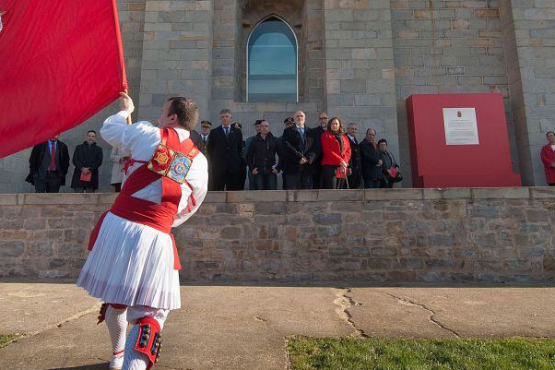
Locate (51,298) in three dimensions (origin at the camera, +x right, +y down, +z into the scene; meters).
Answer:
(-2.64, 1.30, 5.54)

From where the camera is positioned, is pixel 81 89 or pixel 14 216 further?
pixel 14 216

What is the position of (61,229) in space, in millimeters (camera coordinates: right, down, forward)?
(-3249, 651, 7054)

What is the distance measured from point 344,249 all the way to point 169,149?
15.7ft

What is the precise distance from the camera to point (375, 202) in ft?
23.6

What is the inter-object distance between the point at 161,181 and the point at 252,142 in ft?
20.2

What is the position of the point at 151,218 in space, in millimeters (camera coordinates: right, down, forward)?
(-731, 185, 2745)

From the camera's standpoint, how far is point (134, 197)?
109 inches

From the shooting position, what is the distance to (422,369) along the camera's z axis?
3.28 metres

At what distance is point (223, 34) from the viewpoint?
486 inches

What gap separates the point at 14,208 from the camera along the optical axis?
7050 mm

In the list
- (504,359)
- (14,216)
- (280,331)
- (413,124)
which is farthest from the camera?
(413,124)

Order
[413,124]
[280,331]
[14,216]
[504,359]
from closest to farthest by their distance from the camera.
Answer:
[504,359]
[280,331]
[14,216]
[413,124]

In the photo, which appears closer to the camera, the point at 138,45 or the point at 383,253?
the point at 383,253

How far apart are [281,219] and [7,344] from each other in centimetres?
411

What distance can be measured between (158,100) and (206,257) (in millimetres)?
5646

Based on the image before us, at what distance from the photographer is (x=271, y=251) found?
7092 mm

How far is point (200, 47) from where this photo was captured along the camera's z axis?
455 inches

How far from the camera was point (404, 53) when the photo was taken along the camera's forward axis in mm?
12514

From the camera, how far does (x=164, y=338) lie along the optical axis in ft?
12.8

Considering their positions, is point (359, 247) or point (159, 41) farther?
point (159, 41)

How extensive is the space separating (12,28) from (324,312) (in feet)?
12.7

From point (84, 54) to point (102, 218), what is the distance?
153 cm
